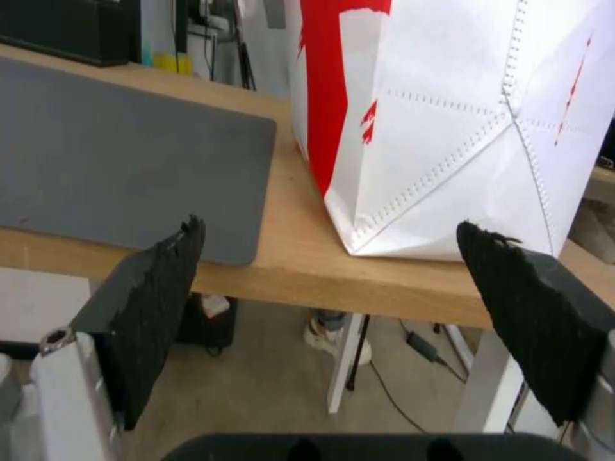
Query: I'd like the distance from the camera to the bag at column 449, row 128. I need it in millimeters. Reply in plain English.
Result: The range from the camera to the bag at column 449, row 128 is 209 millimeters.
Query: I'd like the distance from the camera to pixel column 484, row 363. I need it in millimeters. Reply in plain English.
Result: The range from the camera to pixel column 484, row 363 is 384 millimeters.
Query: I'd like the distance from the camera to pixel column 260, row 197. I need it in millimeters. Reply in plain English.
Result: The range from the camera to pixel column 260, row 197 is 274 millimeters.
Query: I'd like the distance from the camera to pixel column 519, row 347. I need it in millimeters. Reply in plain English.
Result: The range from the camera to pixel column 519, row 347 is 93 millimeters.
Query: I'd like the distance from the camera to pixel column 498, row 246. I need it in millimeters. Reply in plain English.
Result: The range from the camera to pixel column 498, row 246 is 104 millimeters.
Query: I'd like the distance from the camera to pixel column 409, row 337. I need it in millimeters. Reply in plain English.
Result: The range from the camera to pixel column 409, row 337 is 1419 millimeters.
